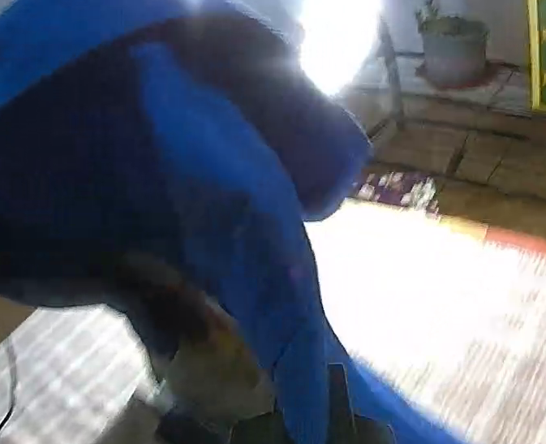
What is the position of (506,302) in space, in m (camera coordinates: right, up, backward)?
(0.203, -0.069, -0.398)

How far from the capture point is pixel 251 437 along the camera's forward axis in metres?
0.092

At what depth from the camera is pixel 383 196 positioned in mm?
801

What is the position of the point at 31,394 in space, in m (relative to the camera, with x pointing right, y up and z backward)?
(-0.258, -0.179, -0.463)

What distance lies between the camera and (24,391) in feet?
1.541

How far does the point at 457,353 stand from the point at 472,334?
0.023m

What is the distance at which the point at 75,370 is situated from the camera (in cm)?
47.9

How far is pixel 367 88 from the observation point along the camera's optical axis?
1.109 meters

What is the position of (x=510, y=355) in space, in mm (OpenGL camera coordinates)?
(188, -105, -355)

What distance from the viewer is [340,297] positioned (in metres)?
0.449

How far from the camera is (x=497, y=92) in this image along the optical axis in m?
0.916

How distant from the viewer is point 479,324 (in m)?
0.388

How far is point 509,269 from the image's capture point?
426mm
